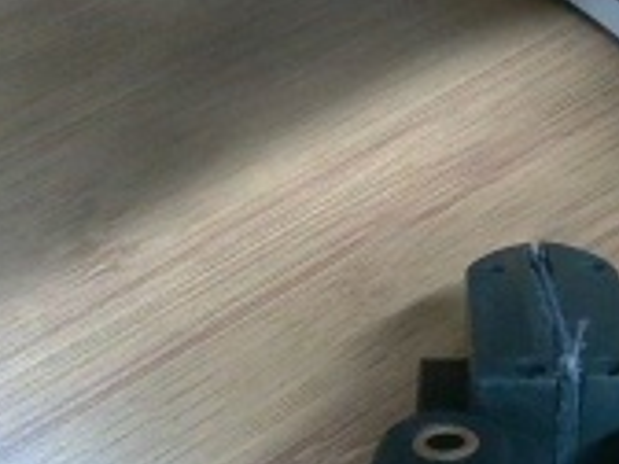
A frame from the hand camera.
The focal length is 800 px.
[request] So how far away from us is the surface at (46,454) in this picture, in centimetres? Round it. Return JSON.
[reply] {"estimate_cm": 12}
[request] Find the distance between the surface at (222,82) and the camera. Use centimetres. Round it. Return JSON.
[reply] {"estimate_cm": 15}
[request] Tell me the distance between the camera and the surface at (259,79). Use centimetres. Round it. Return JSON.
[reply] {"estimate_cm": 15}
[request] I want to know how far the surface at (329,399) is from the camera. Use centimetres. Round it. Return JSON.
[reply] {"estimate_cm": 11}
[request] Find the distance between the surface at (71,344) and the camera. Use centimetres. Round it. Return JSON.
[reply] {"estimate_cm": 13}
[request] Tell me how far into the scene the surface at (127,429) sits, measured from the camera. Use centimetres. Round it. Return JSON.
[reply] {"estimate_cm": 12}
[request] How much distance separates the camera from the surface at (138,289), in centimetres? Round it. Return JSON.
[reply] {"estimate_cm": 13}
